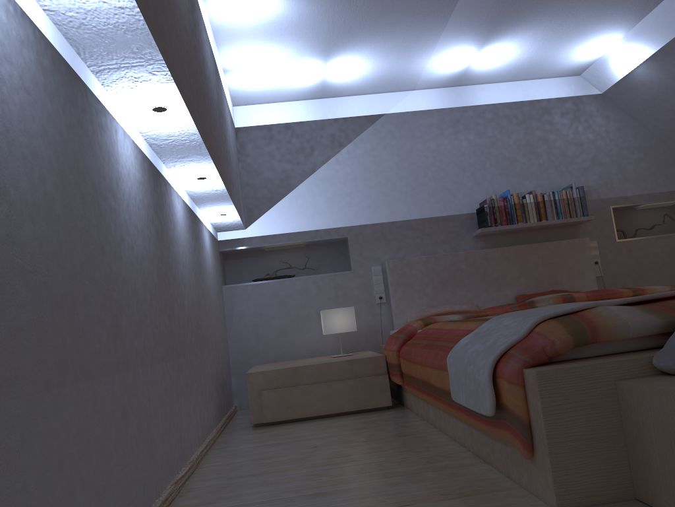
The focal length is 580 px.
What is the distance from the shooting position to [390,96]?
4.82 metres

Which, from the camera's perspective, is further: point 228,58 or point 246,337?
point 246,337

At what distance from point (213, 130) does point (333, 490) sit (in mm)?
1809

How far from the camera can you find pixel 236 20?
11.3 feet

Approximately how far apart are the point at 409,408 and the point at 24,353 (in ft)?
8.67

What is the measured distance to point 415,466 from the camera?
2136mm

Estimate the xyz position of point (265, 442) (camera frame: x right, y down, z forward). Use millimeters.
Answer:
(-364, 960, 2973)

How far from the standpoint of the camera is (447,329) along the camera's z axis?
2.77 metres

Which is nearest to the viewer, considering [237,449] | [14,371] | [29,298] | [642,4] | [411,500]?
[14,371]

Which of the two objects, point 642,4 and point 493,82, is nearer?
point 642,4

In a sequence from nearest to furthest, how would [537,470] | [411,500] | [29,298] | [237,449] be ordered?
[29,298]
[537,470]
[411,500]
[237,449]

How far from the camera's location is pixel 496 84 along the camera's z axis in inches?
193

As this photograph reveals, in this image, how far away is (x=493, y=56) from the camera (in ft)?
14.3

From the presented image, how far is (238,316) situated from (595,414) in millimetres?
3285

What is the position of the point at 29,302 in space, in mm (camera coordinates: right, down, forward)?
(-611, 96, 1161)

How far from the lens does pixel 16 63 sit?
122 centimetres

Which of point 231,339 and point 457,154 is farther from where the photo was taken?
point 457,154

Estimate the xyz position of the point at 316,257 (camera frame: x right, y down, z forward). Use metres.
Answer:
(-0.17, 0.03, 4.90)

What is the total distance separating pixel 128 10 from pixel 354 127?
3.41 meters

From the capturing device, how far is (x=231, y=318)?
4.49 meters

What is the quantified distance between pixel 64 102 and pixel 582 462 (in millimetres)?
1625

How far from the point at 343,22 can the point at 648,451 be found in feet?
9.80

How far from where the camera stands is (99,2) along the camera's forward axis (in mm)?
1406
